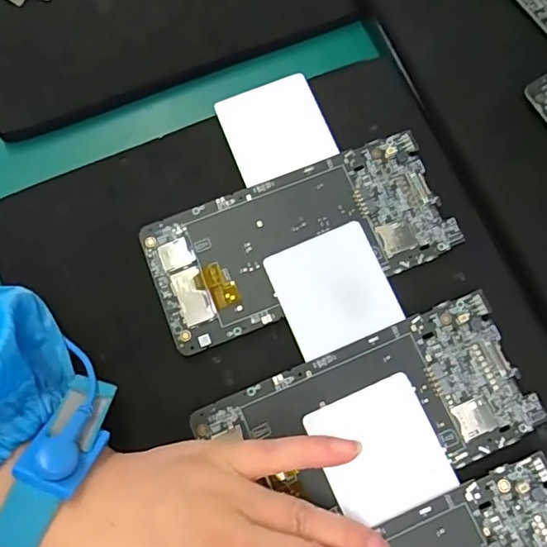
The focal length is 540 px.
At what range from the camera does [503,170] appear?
11.23 inches

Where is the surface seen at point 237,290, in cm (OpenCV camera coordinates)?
(-1.8, 0.9, 27.5)

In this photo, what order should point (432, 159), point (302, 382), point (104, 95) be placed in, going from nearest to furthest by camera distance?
point (302, 382) < point (432, 159) < point (104, 95)

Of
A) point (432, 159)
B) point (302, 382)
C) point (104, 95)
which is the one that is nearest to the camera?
point (302, 382)

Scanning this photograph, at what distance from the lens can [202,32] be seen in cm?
34.4

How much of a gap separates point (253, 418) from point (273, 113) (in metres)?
0.17

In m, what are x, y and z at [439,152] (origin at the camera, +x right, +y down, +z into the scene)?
(0.090, -0.066, 0.292)

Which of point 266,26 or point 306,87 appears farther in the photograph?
point 266,26

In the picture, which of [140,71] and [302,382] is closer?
[302,382]

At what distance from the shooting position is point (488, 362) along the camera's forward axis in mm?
261

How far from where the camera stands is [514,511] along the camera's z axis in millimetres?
243

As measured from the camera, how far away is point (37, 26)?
352mm

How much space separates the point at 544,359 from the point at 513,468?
5.5cm

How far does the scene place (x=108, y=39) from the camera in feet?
1.12

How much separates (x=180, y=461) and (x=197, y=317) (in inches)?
2.83

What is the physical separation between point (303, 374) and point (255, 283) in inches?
2.07

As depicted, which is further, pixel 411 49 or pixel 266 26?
pixel 266 26

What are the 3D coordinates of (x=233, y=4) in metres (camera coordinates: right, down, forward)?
(-0.026, -0.174, 0.348)

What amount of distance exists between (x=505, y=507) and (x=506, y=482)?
0.01m

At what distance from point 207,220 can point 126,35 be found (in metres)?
0.15

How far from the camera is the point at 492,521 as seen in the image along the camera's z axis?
242 mm

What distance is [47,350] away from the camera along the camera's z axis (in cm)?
25.8

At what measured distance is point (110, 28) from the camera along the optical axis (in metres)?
0.34
